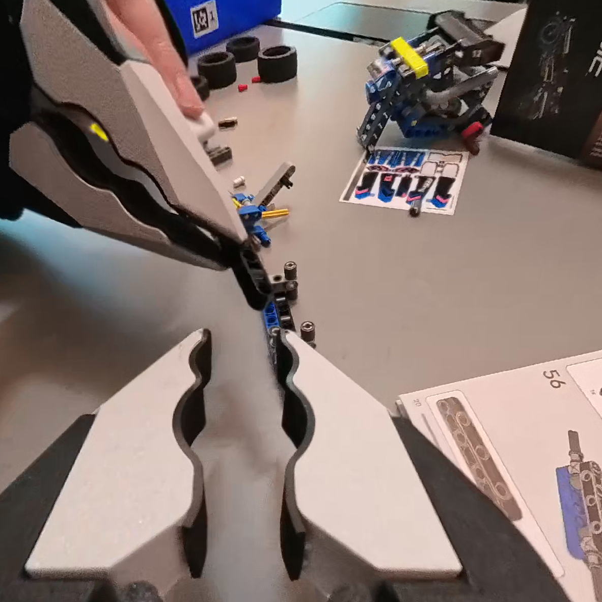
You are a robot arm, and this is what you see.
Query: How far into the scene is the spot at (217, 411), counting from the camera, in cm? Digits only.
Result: 20.0
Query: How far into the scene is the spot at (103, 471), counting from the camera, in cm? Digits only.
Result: 6.9
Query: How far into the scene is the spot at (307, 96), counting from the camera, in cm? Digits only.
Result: 47.1
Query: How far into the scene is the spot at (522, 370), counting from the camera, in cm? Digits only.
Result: 20.7
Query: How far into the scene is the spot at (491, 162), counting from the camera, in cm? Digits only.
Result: 35.6
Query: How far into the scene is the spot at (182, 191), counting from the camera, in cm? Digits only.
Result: 14.3
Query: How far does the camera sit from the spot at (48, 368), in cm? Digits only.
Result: 22.2
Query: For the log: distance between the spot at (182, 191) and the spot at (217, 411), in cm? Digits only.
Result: 11.0
